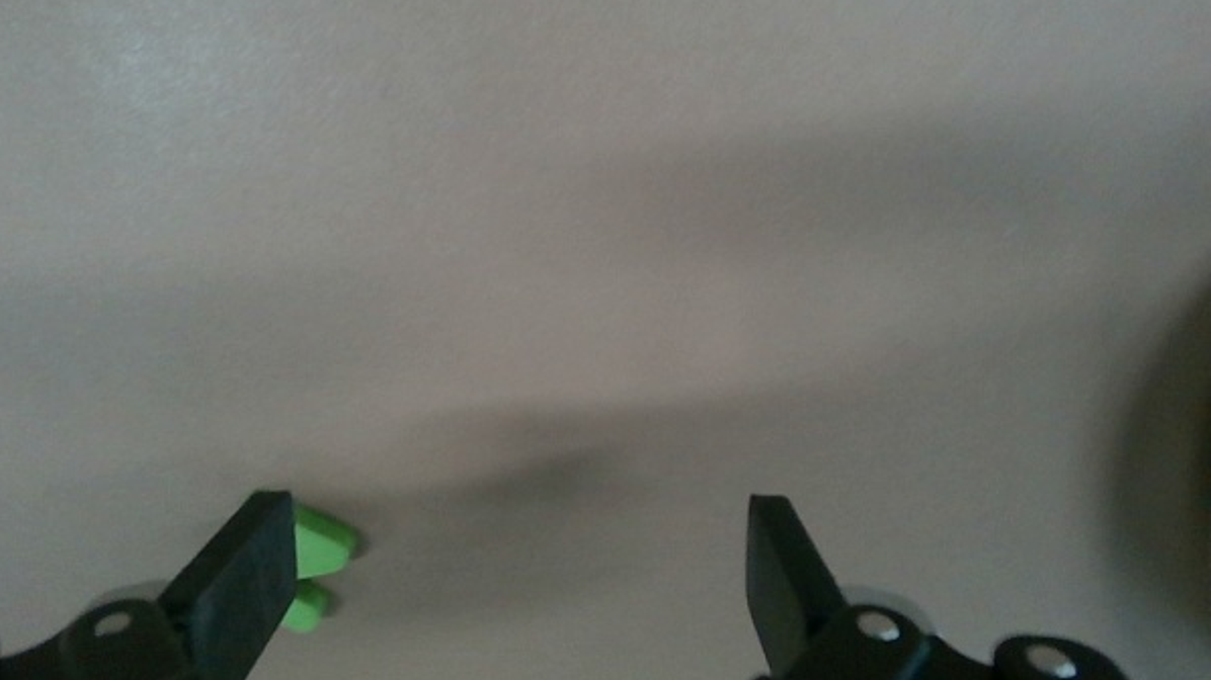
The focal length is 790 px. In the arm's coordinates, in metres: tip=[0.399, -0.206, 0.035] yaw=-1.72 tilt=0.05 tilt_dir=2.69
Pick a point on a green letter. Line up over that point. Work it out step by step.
Green letter: at (314, 569)
Going straight down, the gripper lands at: (533, 453)
Offset right in the image: about -0.058 m
Offset up in the image: about -0.029 m
Image right, in the arm's axes = (cos(yaw), sin(yaw)) = (cos(-1.72), sin(-1.72)) = (-0.149, -0.989)
Image up, in the arm's axes = (-sin(yaw), cos(yaw)) = (0.989, -0.149)
Move = offset right * image right + offset up * image up = -0.058 * (-0.149, -0.989) + (-0.029) * (0.989, -0.149) = (-0.020, 0.062) m
Goal = tip + move = (0.399, -0.206) + (-0.020, 0.062) = (0.379, -0.144) m
Length of the move = sqrt((-0.020)^2 + 0.062^2) = 0.065 m
Lined up to begin with (within 0.02 m)? 0.065 >= 0.02, so no
